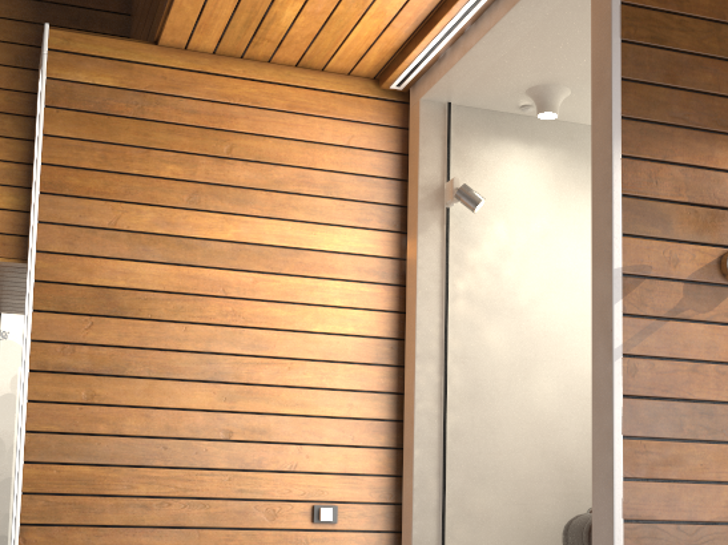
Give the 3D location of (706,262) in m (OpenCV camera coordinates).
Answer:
(1.15, -0.03, 3.96)

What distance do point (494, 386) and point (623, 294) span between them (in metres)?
1.90

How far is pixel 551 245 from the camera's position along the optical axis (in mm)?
5920

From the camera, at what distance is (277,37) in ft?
18.3

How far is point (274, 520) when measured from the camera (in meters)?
5.38

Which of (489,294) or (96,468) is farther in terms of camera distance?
(489,294)

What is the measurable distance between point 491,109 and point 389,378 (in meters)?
1.44

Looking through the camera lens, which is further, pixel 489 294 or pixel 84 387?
pixel 489 294

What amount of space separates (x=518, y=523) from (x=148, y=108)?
2619mm

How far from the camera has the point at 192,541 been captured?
5.25 meters

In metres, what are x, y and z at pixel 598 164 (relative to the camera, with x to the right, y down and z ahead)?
(0.79, -0.36, 4.02)

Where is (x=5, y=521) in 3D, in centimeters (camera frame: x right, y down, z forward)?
(-271, 189, 889)

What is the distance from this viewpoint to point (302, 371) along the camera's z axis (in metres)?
5.57

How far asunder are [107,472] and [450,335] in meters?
1.72

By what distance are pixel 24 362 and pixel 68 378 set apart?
0.20m

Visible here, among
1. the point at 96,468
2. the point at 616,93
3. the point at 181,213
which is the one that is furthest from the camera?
the point at 181,213

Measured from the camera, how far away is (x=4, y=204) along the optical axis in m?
6.49

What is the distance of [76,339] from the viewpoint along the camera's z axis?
5.29 meters

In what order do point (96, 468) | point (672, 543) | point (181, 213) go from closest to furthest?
point (672, 543) < point (96, 468) < point (181, 213)

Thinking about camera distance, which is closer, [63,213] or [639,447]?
[639,447]

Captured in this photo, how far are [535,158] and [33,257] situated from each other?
247 centimetres

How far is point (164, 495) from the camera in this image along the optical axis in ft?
17.2

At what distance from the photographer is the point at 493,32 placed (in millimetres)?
5091
